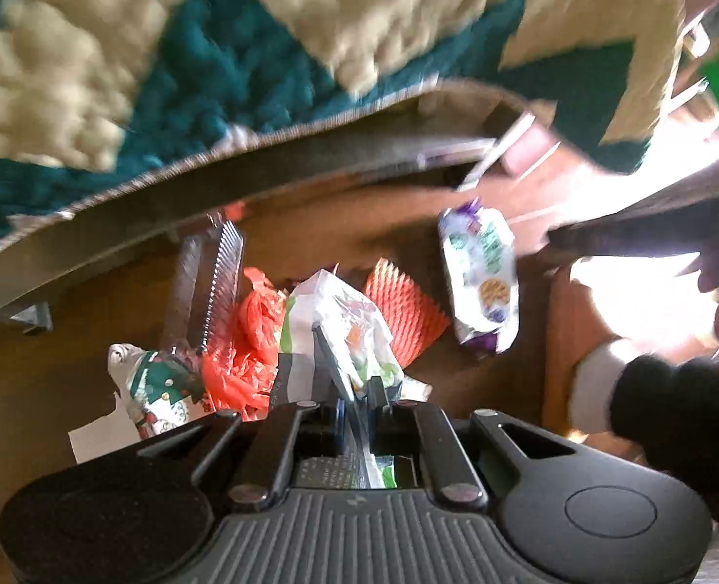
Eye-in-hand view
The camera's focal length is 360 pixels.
- nearer item, the spot at (x=571, y=302) vs the spot at (x=312, y=38): spot at (x=312, y=38)
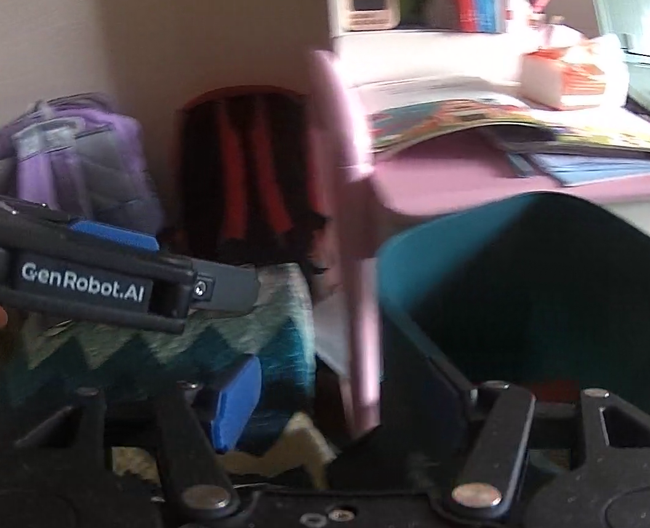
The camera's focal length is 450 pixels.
- nearer item, the spot at (x=601, y=209) vs the spot at (x=459, y=10): spot at (x=601, y=209)
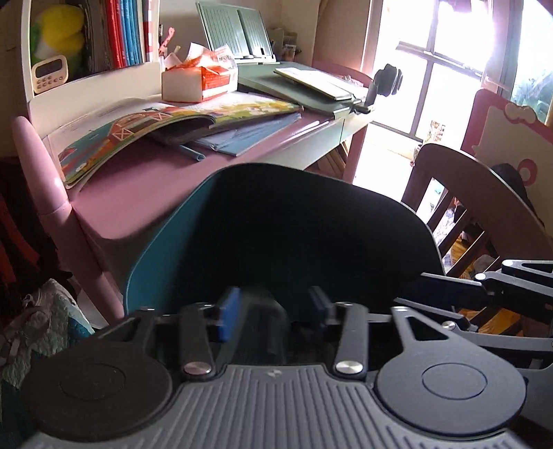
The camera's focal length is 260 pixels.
- nearer item, the spot at (x=403, y=101) vs the spot at (x=170, y=250): spot at (x=170, y=250)
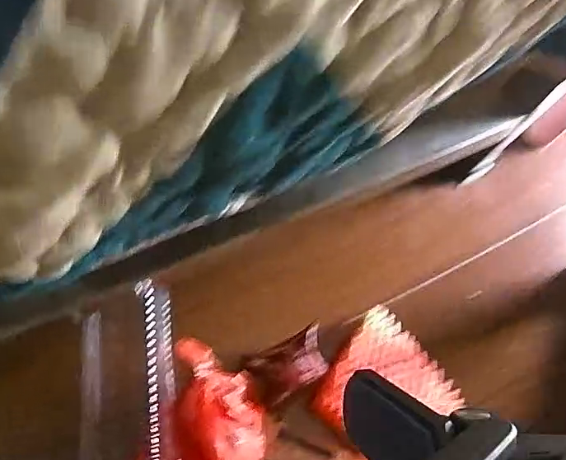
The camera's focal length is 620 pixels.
- nearer item, the spot at (x=9, y=321) vs the spot at (x=272, y=370): spot at (x=9, y=321)
